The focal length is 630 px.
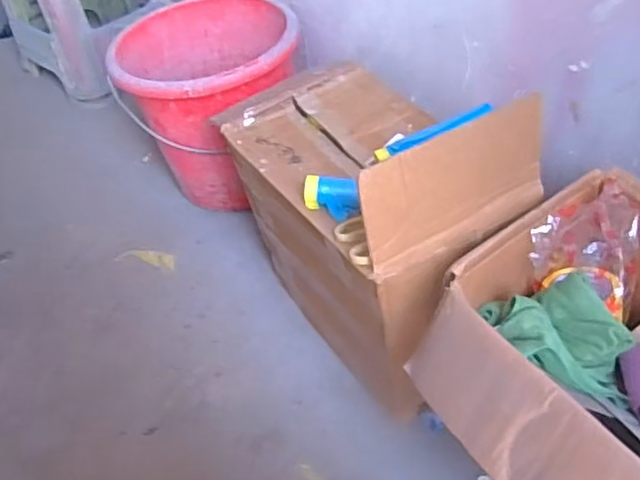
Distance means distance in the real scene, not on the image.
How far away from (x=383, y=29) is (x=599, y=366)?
725 mm

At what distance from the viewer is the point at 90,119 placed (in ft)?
5.873

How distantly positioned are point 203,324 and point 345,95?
1.588ft

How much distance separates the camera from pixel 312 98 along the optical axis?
1.000 metres

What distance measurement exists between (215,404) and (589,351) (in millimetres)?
591

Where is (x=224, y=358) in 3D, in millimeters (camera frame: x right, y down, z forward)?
(-163, 204, 1097)

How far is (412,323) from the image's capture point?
0.785 m

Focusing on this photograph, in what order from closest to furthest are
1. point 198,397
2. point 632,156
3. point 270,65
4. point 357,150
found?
point 632,156, point 357,150, point 198,397, point 270,65

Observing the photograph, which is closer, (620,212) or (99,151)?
(620,212)

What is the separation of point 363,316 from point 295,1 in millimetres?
810

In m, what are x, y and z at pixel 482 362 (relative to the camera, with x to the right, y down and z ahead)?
(0.168, 0.127, 0.642)

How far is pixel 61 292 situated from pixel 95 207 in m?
0.278

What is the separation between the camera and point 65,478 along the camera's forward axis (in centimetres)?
95.5

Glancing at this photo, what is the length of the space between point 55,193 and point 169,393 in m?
0.760

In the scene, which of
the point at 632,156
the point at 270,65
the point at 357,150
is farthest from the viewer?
the point at 270,65

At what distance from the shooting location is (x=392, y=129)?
0.930m

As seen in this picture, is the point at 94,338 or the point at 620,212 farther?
the point at 94,338

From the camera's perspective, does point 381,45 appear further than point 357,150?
Yes

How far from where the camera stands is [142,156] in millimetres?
1627

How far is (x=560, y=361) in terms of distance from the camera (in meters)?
0.685

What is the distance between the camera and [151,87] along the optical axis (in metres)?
1.144

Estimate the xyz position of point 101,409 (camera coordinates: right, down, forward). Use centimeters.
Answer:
(-35.6, 27.6, 104.9)

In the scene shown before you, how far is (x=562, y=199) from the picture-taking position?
0.766 meters
